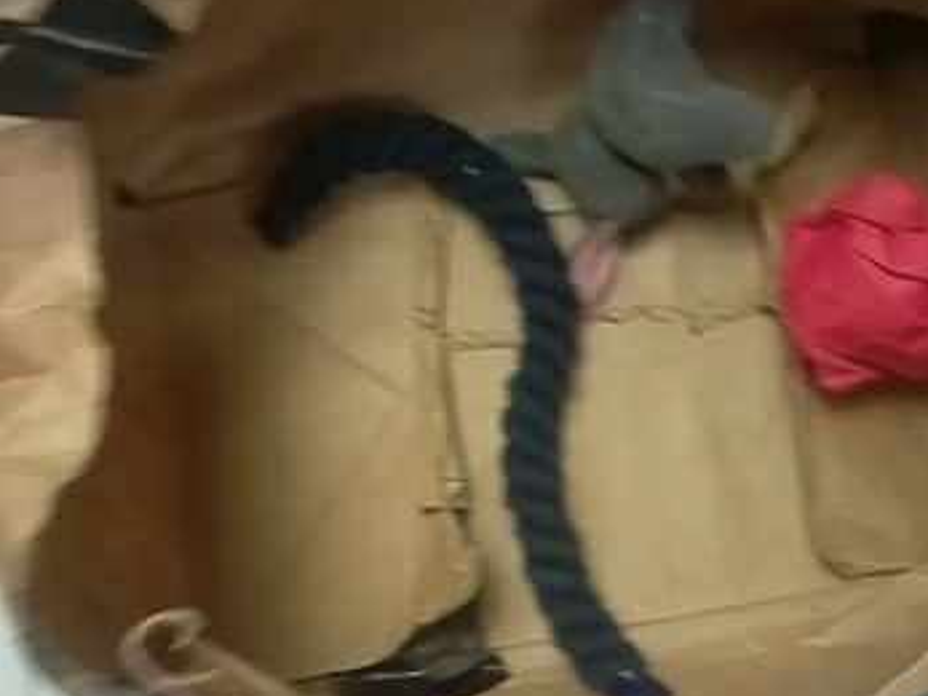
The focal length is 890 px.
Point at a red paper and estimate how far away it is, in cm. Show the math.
Position in the image: (889, 295)
Edges: (862, 181), (908, 377)
Span in the image = sqrt((908 - 862)^2 + (377 - 181)^2) = 201 px
Real span: about 5.1 cm
Depth = focal length * real span / span in the image = 890 * 5.1 / 201 = 22.6 cm
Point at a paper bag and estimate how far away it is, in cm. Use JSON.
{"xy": [223, 443], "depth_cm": 26.4}
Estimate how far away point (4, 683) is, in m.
0.264
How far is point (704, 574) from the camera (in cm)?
25.8
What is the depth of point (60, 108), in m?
0.165
